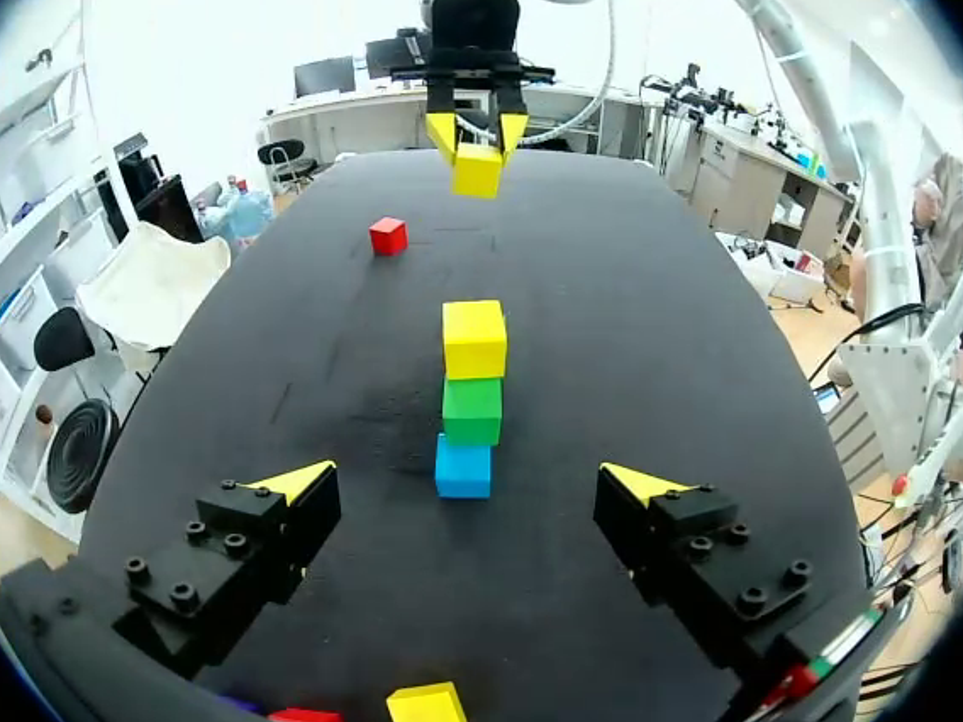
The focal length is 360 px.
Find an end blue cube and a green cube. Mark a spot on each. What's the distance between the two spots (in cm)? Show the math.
End blue cube: at (462, 466), depth ≈ 18.8 cm
Green cube: at (470, 402), depth ≈ 18.5 cm
Difference across the image ≈ 3.7 cm
Depth difference = 18.8 − 18.5 = 0.3 cm
Total distance = √(difference across the image² + depth difference²) = √(3.7² + 0.3²) = 3.7 cm
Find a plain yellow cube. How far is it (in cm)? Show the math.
Location: (473, 326)
Opposite edges: (474, 302), (474, 378)
Apparent span = 378 − 302 = 76 px
Physical span ≈ 4.1 cm
Depth = focal length × physical span ÷ apparent span = 360 × 4.1 ÷ 76 = 19.4 cm
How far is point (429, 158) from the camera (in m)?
0.651
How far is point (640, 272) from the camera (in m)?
0.363
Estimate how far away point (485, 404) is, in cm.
18.4
